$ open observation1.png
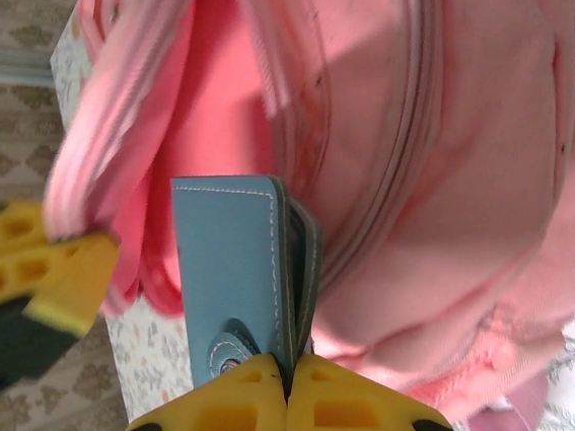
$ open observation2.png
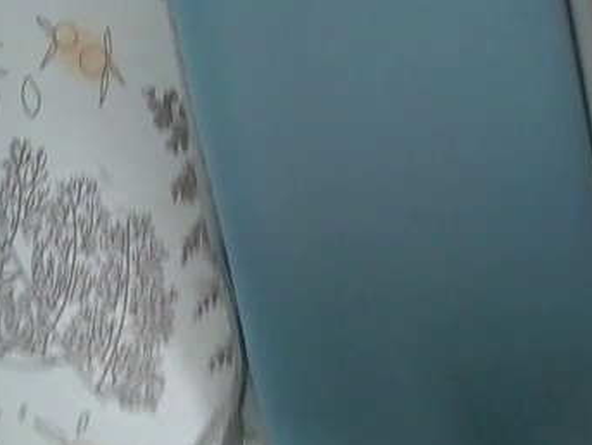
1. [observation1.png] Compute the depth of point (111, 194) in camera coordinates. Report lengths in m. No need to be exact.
0.15
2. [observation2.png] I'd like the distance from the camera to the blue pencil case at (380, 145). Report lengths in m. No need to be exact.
0.12
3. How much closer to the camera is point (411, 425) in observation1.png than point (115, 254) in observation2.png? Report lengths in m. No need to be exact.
0.10
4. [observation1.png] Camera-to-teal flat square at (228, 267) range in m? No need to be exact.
0.10
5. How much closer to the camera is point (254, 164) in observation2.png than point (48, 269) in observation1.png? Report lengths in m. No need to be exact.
0.02
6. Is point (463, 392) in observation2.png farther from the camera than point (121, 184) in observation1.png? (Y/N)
N
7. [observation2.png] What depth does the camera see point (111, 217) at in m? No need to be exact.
0.16
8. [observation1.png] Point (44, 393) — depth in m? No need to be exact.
0.66
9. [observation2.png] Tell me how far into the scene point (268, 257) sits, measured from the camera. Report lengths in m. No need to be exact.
0.12
